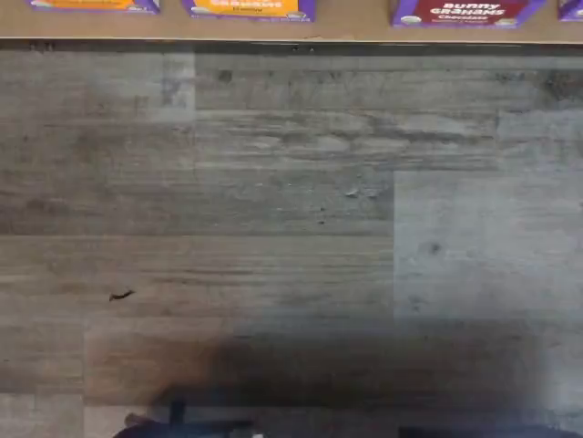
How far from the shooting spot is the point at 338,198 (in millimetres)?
683

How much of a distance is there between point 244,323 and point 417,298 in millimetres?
218

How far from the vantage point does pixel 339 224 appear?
683mm

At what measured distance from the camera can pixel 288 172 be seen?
683 mm

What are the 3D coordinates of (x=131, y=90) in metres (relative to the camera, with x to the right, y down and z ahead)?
(-0.208, -0.171, 0.685)

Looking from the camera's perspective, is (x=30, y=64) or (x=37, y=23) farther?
(x=30, y=64)

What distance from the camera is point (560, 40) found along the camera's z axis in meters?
0.607

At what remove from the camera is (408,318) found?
2.244 ft

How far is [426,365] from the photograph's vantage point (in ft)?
2.246

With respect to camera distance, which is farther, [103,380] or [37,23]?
[103,380]

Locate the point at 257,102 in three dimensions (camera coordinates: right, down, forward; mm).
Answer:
(-52, -157, 682)

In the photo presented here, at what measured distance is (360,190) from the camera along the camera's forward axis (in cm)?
68.2

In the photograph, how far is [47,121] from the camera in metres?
0.688

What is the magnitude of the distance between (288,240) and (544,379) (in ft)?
1.178

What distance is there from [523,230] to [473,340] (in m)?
0.149

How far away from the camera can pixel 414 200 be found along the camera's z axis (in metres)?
0.681

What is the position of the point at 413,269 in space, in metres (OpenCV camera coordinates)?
(0.142, 0.050, 0.682)

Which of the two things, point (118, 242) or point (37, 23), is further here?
point (118, 242)

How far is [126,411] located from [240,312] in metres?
0.189

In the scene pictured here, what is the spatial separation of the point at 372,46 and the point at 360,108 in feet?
0.247

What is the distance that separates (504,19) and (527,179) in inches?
7.85
